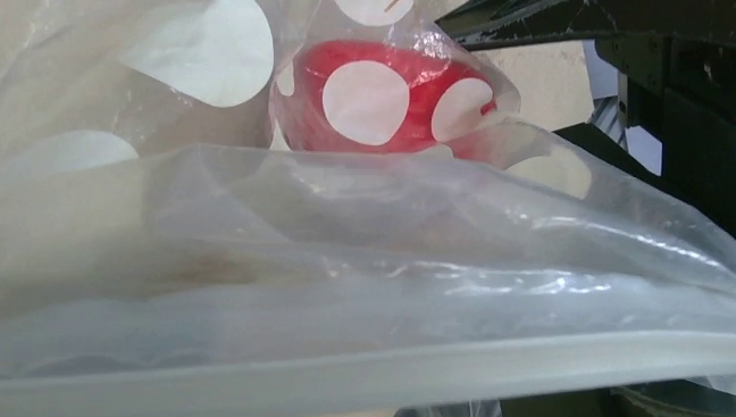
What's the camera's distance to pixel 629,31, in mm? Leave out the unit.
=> 142
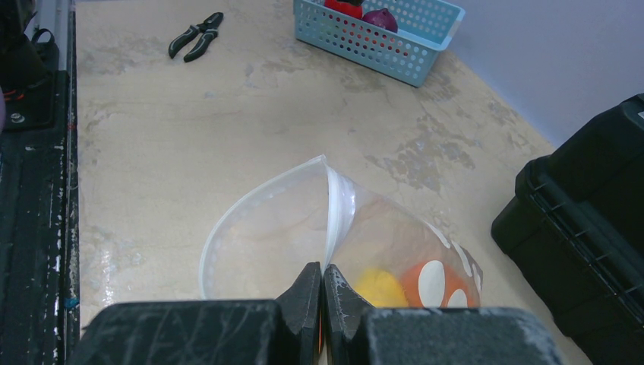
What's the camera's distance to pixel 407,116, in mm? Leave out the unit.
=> 556
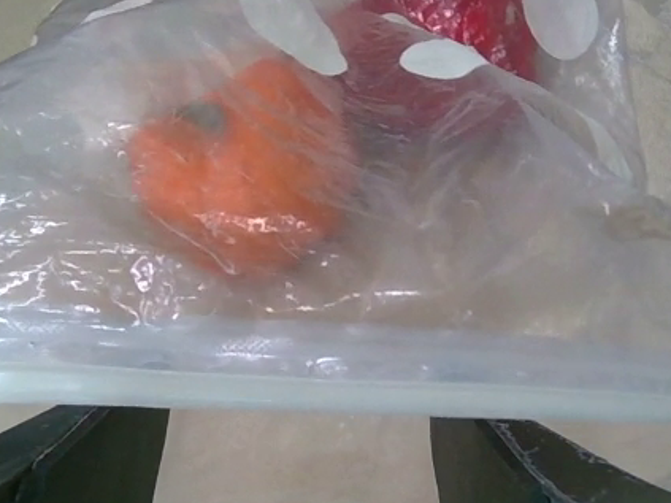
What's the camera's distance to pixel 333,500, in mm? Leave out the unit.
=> 218
